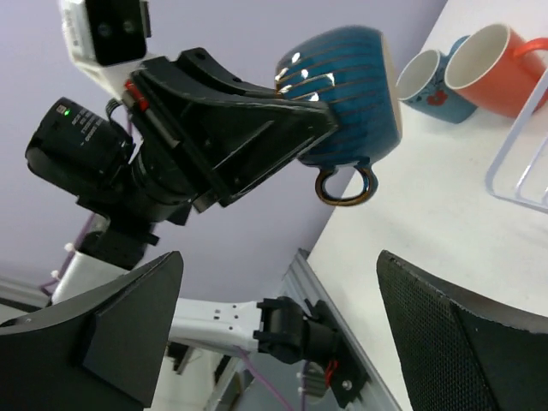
> Nudge the blue mug near 343,68 a little rightward in the picture: are the orange mug near 495,70 and the blue mug near 343,68 then closer together or further apart?
closer together
> Imagine wiping the image blank with a sideways stroke beginning at the left border. Does the dish rack near 527,193 vanish ahead of the centre point?
no
> After mirroring the image left-to-right, would the blue mug near 343,68 sit to the right or left of the orange mug near 495,70?
right
> If the arm drove the camera straight at either of the blue mug near 343,68 or the orange mug near 495,70 at the same speed, which would leave more time to stop before impact?
the orange mug
> With focus locked on the blue mug near 343,68, does the orange mug near 495,70 sit behind the focus or in front of the focus?
behind the focus
> Suppose a robot must pull the dish rack near 527,193, not push it, so it lines up with the image centre. Which side of the dish rack near 527,193 should the gripper hold, right or left?
left
